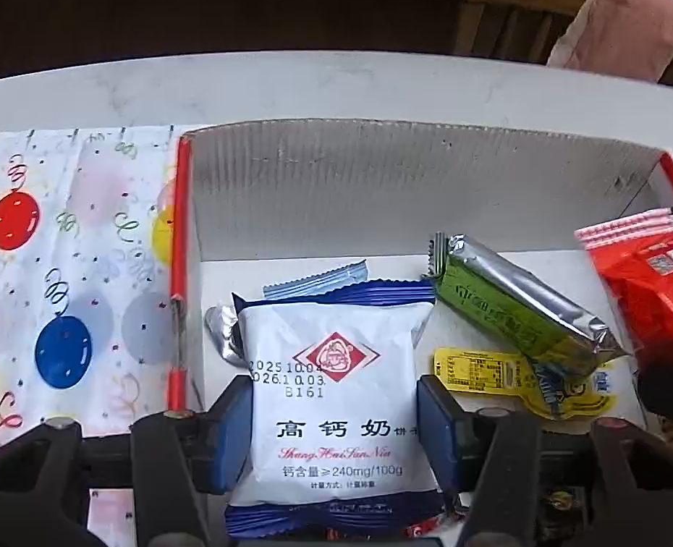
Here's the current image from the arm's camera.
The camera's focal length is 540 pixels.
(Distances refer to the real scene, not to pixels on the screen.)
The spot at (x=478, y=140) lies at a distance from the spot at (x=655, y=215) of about 10.6 cm.
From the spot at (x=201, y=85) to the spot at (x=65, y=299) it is 21.2 cm.
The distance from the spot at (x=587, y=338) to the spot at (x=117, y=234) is 29.0 cm.
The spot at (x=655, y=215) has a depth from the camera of 19.6 cm.
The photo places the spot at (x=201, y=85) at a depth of 41.5 cm.
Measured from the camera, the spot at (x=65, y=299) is 30.2 cm away.
